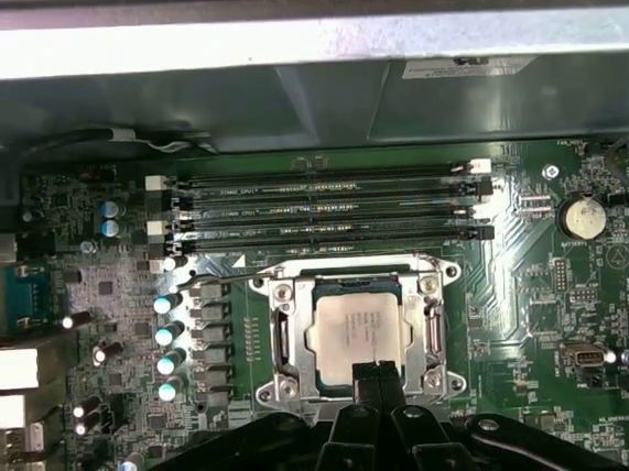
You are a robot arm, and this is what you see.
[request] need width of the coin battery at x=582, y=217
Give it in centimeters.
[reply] 2.3
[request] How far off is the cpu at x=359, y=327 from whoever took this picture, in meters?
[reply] 0.205
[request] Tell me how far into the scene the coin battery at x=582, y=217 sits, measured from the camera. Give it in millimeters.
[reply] 210
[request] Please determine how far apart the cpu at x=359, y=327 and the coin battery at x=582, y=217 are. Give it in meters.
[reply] 0.119
